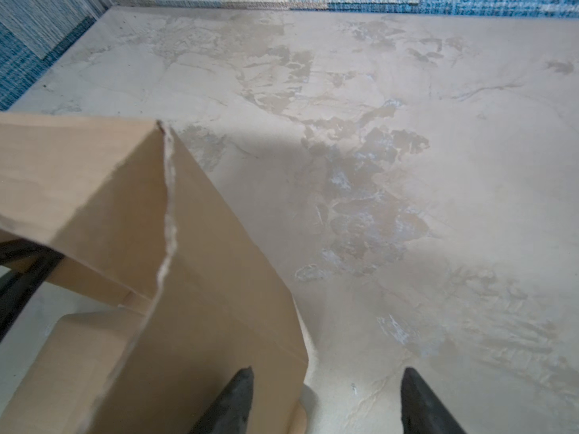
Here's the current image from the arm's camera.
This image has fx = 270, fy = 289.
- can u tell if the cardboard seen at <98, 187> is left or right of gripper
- For alignment with the cardboard seen at <98, 187>, the direction of travel is left.
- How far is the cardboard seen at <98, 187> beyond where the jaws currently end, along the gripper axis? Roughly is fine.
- The along-axis distance from the fingertips to the cardboard seen at <98, 187> works out to 1 cm.
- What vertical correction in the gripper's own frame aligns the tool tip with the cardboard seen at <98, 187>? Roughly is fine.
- For the arm to point straight at the cardboard seen at <98, 187>, its up/down shift in the gripper's frame is 7 cm up.
